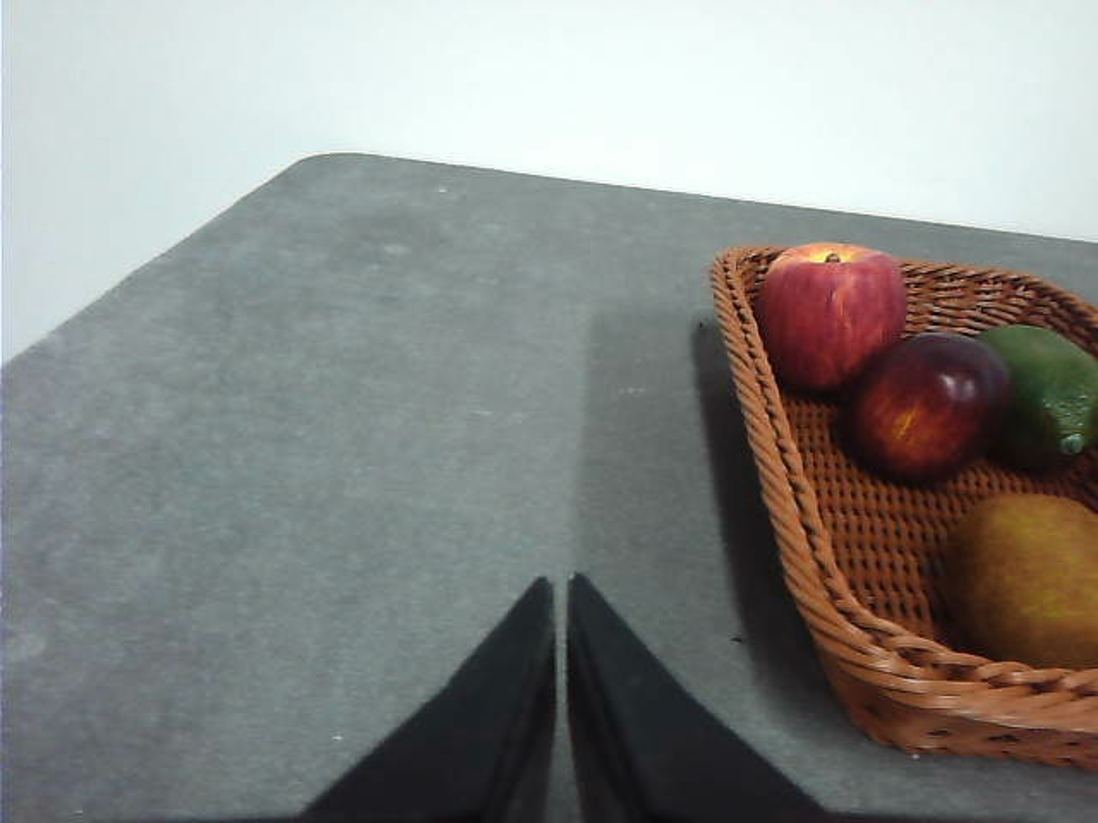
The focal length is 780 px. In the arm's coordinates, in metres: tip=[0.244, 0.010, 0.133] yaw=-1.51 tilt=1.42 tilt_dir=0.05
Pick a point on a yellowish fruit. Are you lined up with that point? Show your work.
Yellowish fruit: at (1030, 582)
Going straight down, the gripper lands: below the image
Error right in the image: about 0.149 m
Error up in the image: about 0.091 m
Image right, in the arm's axes = (cos(yaw), sin(yaw)) = (cos(-1.51), sin(-1.51)) = (0.061, -0.998)
Image up, in the arm's axes = (-sin(yaw), cos(yaw)) = (0.998, 0.061)
Move = error right * image right + error up * image up = 0.149 * (0.061, -0.998) + 0.091 * (0.998, 0.061) = (0.100, -0.143) m
Goal = tip + move = (0.244, 0.010) + (0.100, -0.143) = (0.344, -0.133) m
Distance to move = sqrt(0.100^2 + (-0.143)^2) = 0.174 m
Lined up (within 0.02 m)? 0.174 >= 0.02, so no
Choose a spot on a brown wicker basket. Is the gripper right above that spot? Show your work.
Brown wicker basket: at (807, 568)
Going straight down, the gripper lands: below the image
Error right in the image: about 0.069 m
Error up in the image: about 0.071 m
Image right, in the arm's axes = (cos(yaw), sin(yaw)) = (cos(-1.51), sin(-1.51)) = (0.061, -0.998)
Image up, in the arm's axes = (-sin(yaw), cos(yaw)) = (0.998, 0.061)
Move = error right * image right + error up * image up = 0.069 * (0.061, -0.998) + 0.071 * (0.998, 0.061) = (0.075, -0.065) m
Goal = tip + move = (0.244, 0.010) + (0.075, -0.065) = (0.319, -0.055) m
Distance to move = sqrt(0.075^2 + (-0.065)^2) = 0.099 m
Lined up (within 0.02 m)? 0.099 >= 0.02, so no
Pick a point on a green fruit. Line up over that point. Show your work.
Green fruit: at (1047, 391)
Going straight down, the gripper lands: below the image
Error right in the image: about 0.209 m
Error up in the image: about 0.200 m
Image right, in the arm's axes = (cos(yaw), sin(yaw)) = (cos(-1.51), sin(-1.51)) = (0.061, -0.998)
Image up, in the arm's axes = (-sin(yaw), cos(yaw)) = (0.998, 0.061)
Move = error right * image right + error up * image up = 0.209 * (0.061, -0.998) + 0.200 * (0.998, 0.061) = (0.212, -0.196) m
Goal = tip + move = (0.244, 0.010) + (0.212, -0.196) = (0.456, -0.186) m
Distance to move = sqrt(0.212^2 + (-0.196)^2) = 0.289 m
Lined up before moving (within 0.02 m)? 0.289 >= 0.02, so no
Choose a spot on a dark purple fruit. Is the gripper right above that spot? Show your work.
Dark purple fruit: at (927, 403)
Going straight down, the gripper lands: below the image
Error right in the image: about 0.149 m
Error up in the image: about 0.181 m
Image right, in the arm's axes = (cos(yaw), sin(yaw)) = (cos(-1.51), sin(-1.51)) = (0.061, -0.998)
Image up, in the arm's axes = (-sin(yaw), cos(yaw)) = (0.998, 0.061)
Move = error right * image right + error up * image up = 0.149 * (0.061, -0.998) + 0.181 * (0.998, 0.061) = (0.190, -0.138) m
Goal = tip + move = (0.244, 0.010) + (0.190, -0.138) = (0.434, -0.128) m
Distance to move = sqrt(0.190^2 + (-0.138)^2) = 0.235 m
Lined up (within 0.02 m)? 0.235 >= 0.02, so no
